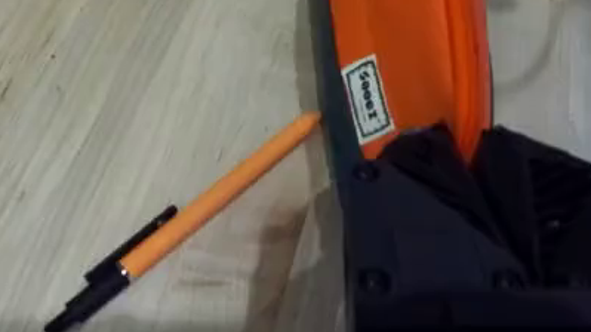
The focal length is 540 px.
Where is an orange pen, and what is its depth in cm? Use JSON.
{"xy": [215, 199], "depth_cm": 23.7}
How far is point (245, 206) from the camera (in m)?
0.246
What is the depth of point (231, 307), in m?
0.226
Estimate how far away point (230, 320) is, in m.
0.223
